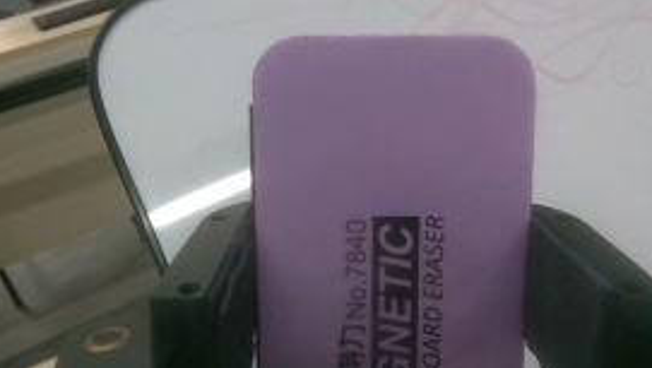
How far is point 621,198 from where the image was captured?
0.19 m

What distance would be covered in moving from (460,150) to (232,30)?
0.396 ft

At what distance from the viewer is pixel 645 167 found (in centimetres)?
19.6

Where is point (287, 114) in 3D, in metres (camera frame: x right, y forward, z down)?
(-0.007, 0.091, -0.012)

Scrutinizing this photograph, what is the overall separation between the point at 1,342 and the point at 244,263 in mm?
1665

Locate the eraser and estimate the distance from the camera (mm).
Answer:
[393,270], 90 mm

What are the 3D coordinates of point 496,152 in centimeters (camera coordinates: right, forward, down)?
(3.0, 9.1, -0.5)

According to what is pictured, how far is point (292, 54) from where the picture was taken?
0.296 ft

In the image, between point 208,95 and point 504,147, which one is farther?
point 208,95

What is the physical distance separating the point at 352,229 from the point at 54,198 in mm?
1386

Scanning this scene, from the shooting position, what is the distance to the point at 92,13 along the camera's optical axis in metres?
1.43

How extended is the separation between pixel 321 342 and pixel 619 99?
17.1 centimetres

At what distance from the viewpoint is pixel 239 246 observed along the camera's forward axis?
0.09 m

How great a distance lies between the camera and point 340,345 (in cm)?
9.0

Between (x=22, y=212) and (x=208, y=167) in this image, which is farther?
(x=22, y=212)

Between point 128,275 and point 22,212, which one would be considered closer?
point 22,212

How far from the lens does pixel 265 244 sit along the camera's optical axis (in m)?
0.09

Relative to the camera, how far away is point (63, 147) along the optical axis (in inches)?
50.66
